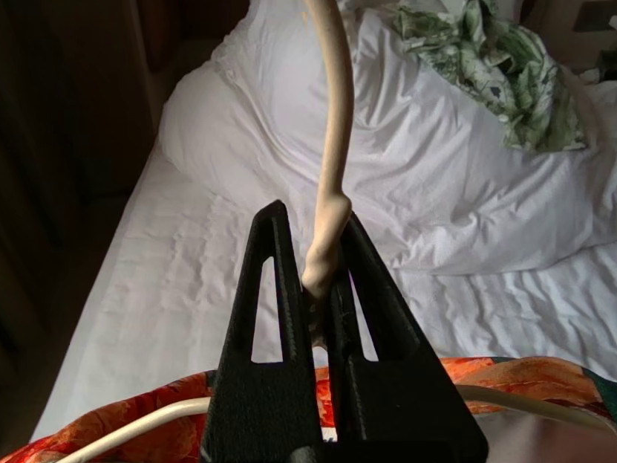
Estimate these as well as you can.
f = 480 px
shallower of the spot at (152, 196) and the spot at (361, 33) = spot at (361, 33)
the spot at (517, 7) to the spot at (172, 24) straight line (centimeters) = 102.4
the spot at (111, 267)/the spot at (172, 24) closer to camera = spot at (111, 267)
